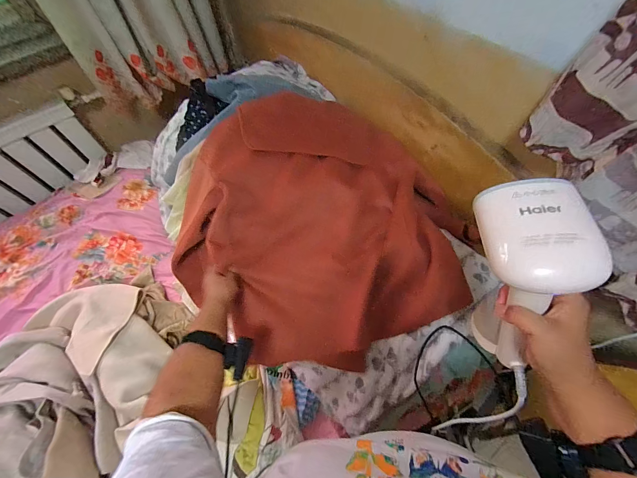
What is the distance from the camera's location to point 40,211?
1100 mm

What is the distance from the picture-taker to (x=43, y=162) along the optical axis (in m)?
1.21

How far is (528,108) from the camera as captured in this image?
539mm

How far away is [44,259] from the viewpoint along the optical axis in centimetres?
102.0

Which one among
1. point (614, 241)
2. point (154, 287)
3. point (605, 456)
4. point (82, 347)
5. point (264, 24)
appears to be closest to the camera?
point (605, 456)

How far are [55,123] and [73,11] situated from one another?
422mm

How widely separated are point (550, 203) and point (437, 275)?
0.34m

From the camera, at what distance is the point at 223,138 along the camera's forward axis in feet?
2.23

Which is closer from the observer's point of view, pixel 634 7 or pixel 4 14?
pixel 634 7

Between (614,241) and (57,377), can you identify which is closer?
(614,241)

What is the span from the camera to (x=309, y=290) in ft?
2.22

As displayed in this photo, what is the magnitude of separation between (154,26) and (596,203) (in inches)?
55.96

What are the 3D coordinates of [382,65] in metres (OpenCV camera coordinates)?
(0.168, -0.454, 0.736)

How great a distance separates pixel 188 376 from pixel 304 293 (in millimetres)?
316

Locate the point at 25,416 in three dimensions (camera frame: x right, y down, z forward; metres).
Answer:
(-0.701, 0.425, 0.671)

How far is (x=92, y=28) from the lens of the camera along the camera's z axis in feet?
3.23

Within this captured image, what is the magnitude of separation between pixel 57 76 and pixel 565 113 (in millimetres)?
1547

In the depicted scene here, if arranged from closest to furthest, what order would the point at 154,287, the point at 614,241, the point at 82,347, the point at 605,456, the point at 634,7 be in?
the point at 605,456 < the point at 634,7 < the point at 614,241 < the point at 82,347 < the point at 154,287

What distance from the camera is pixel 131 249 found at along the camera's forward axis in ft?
3.38

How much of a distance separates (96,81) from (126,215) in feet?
1.81

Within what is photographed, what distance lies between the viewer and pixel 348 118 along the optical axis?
80.1 cm

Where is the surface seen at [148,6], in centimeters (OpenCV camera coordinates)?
(-59.7, -81.6, 98.5)

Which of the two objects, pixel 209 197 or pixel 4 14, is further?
pixel 4 14
